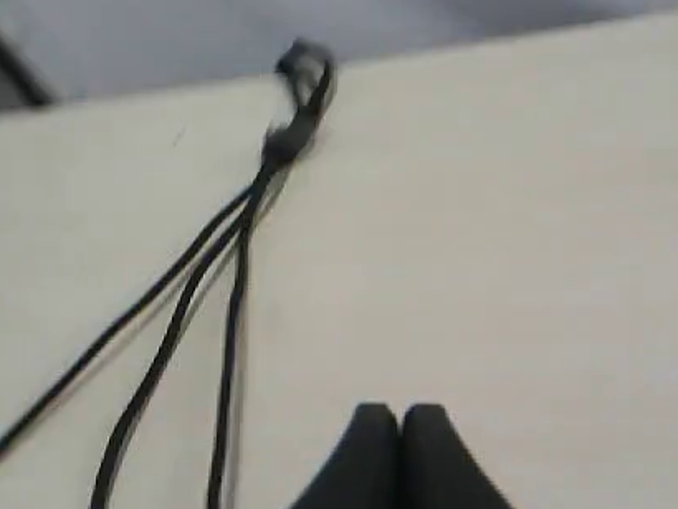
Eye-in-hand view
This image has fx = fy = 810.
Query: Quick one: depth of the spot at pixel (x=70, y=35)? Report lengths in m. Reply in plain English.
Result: 1.189 m from the camera.
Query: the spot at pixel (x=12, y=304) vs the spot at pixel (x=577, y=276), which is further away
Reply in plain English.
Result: The spot at pixel (x=12, y=304), by depth.
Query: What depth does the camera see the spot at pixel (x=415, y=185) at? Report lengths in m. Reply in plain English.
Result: Maybe 0.526 m.
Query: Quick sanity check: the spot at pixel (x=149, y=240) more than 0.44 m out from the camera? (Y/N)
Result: Y
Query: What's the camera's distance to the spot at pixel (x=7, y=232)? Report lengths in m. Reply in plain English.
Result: The depth is 0.648 m.
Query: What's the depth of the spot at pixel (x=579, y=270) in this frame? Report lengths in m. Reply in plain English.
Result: 0.428 m from the camera.
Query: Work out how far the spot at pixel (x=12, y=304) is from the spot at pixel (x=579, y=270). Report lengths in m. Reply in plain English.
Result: 0.381 m
